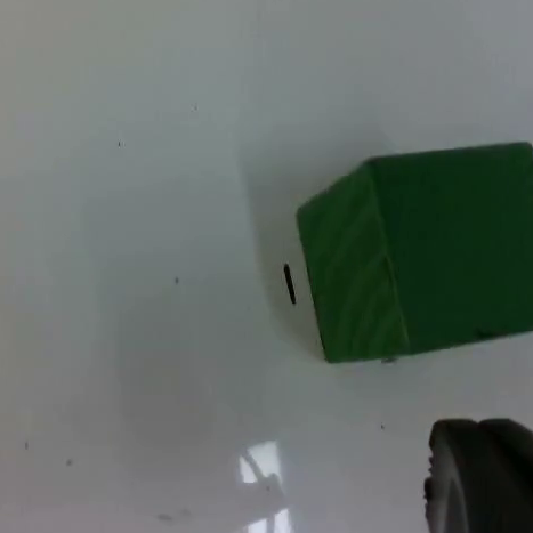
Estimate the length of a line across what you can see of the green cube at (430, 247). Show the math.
True size ≈ 5.0 cm
Endpoints: (411, 153), (450, 346)
Apparent size = √((450 − 411)² + (346 − 153)²) = 197 px
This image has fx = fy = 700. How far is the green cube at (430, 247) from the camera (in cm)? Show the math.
Distance from the camera = focal length × true size ÷ apparent size = 700 × 5.0 ÷ 197 = 17.8 cm
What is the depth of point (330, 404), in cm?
22.1
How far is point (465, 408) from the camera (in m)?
0.23
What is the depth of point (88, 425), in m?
0.20
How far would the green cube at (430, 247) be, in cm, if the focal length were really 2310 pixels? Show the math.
Distance from the camera = focal length × true size ÷ apparent size = 2310 × 5.0 ÷ 197 = 58.6 cm
